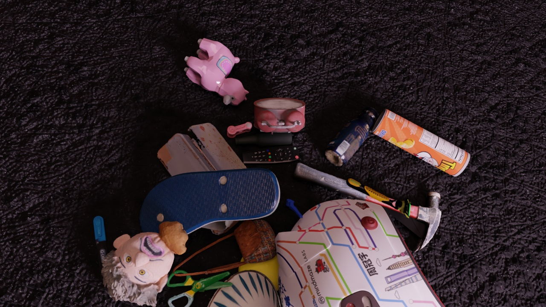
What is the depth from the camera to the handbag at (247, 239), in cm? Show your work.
Edges: (173, 269), (275, 245)
True size across the view ≈ 19.5 cm
Size in pixels = √((275 - 173)² + (269 - 245)²) = 105 px
Focal length ≈ 390 px
Depth = focal length · true size / size in pixels = 390 · 19.5 / 105 = 72.4 cm
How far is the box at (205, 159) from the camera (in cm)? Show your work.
Edges: (175, 133), (235, 223)
True size across the view ≈ 22.0 cm
Size in pixels = √((235 - 175)² + (223 - 133)²) = 108 px
Depth = focal length · true size / size in pixels = 390 · 22.0 / 108 = 79.4 cm
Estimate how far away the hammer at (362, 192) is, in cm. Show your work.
Edges: (298, 163), (428, 242)
True size across the view ≈ 32.5 cm
Size in pixels = √((428 - 298)² + (242 - 163)²) = 152 px
Depth = focal length · true size / size in pixels = 390 · 32.5 / 152 = 83.4 cm
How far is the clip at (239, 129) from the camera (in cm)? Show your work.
Edges: (226, 133), (251, 127)
True size across the view ≈ 5.6 cm
Size in pixels = √((251 - 226)² + (133 - 127)²) = 26 px
Depth = focal length · true size / size in pixels = 390 · 5.6 / 26 = 84.0 cm
